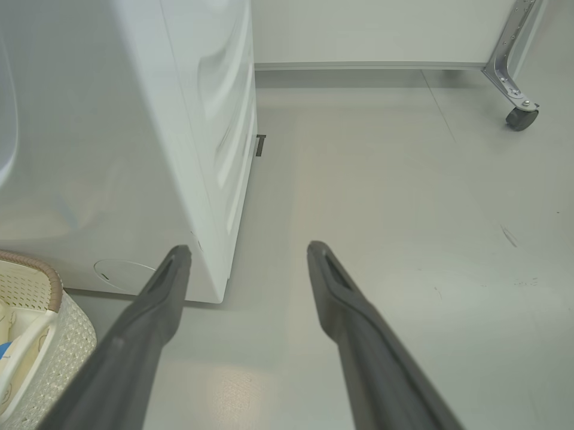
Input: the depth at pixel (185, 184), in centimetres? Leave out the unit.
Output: 22.6
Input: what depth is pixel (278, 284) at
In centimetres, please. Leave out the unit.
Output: 45.8
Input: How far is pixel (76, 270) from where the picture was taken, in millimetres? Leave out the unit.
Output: 354
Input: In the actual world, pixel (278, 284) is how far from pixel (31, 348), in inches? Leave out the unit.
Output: 12.3
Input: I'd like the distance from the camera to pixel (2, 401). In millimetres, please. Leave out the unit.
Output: 219
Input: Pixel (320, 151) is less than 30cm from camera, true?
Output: No.
